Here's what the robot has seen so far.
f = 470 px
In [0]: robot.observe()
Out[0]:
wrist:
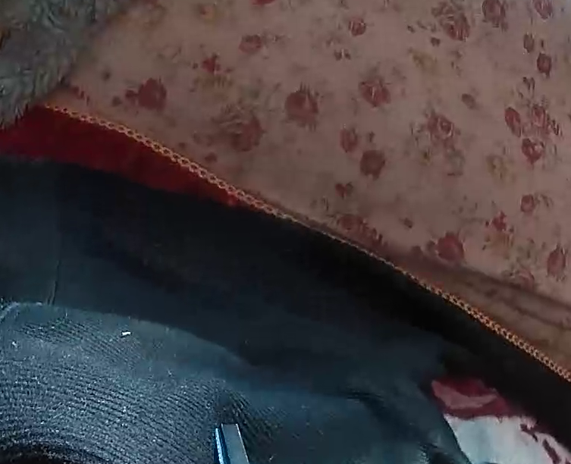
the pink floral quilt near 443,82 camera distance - 37 centimeters.
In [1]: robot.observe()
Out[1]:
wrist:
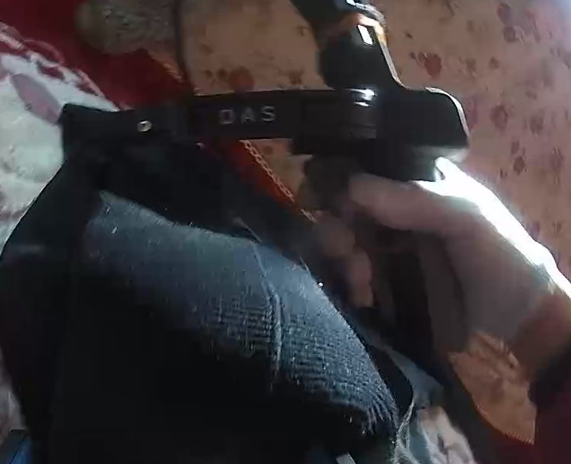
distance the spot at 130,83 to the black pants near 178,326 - 29 centimeters.
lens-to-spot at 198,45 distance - 40 centimeters.
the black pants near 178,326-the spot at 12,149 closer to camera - The black pants near 178,326.
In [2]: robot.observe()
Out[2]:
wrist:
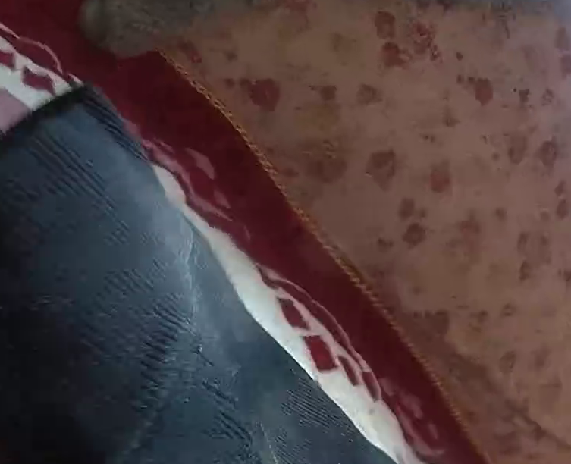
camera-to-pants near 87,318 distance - 8 centimeters.
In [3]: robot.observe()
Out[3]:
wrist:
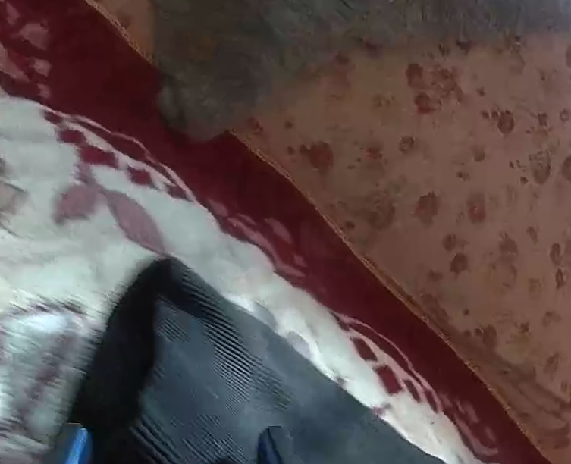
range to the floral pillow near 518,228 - 48 centimeters.
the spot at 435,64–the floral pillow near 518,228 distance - 19 centimeters.
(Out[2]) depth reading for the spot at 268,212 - 36 centimeters.
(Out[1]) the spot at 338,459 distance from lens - 10 centimeters.
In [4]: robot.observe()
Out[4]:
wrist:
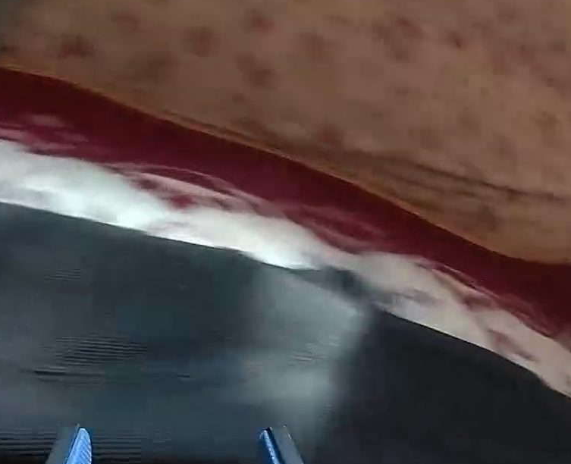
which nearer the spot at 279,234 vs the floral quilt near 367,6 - The spot at 279,234.
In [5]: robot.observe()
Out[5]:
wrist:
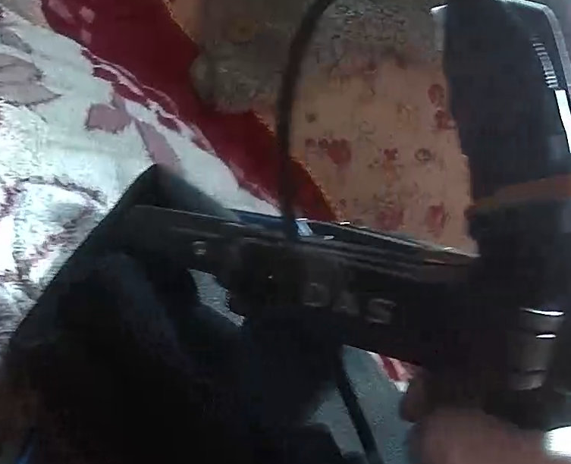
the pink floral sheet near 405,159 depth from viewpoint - 45 centimeters.
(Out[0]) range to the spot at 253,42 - 35 centimeters.
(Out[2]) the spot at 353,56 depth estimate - 38 centimeters.
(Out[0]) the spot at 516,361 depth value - 32 centimeters.
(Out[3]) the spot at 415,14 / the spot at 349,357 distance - 32 centimeters.
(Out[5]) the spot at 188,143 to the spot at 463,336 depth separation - 21 centimeters.
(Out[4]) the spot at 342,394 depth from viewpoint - 22 centimeters.
